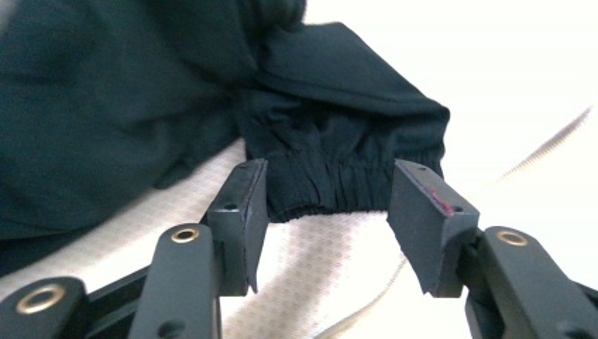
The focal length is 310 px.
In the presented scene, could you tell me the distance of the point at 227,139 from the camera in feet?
0.512

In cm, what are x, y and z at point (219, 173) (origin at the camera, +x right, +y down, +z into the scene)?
(-3.9, 0.2, 14.8)

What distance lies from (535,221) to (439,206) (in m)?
0.113

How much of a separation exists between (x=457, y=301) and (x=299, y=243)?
67 millimetres

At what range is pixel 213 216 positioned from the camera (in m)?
0.069

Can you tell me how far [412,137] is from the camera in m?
0.136

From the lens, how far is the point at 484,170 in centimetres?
15.7

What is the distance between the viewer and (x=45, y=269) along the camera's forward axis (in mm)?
123

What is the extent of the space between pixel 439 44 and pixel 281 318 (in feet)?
0.609

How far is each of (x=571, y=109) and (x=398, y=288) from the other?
0.508ft

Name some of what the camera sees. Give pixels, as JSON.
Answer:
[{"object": "black garment", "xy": [212, 91]}]

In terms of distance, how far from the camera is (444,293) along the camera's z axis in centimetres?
7.3

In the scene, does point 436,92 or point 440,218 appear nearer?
point 440,218

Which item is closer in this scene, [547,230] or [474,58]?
[547,230]

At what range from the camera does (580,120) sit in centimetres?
17.7

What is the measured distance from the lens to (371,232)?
132mm

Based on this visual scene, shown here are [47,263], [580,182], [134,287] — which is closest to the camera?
[134,287]

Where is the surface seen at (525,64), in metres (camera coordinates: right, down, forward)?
(0.144, -0.067, 0.193)
